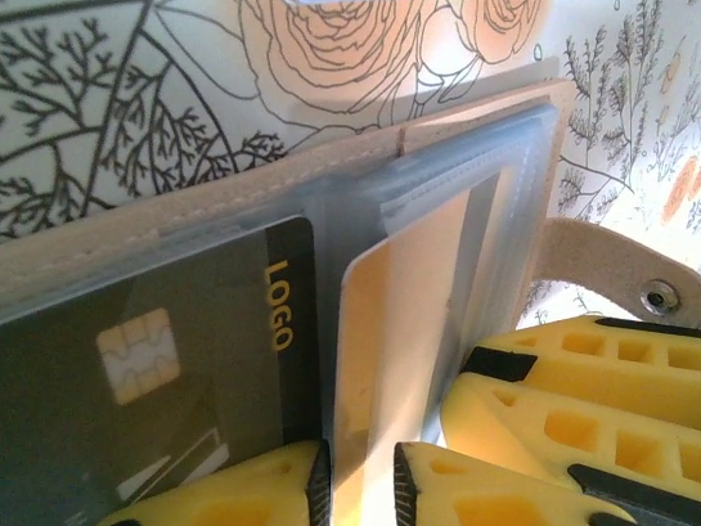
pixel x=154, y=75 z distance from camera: 5.7 cm.
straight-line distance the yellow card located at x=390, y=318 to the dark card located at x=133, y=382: 3.9 cm.
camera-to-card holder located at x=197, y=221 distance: 6.4 cm.
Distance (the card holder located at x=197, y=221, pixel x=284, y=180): 1.4 cm.
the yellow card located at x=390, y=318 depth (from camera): 8.0 cm.
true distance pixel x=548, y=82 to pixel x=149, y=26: 9.4 cm.
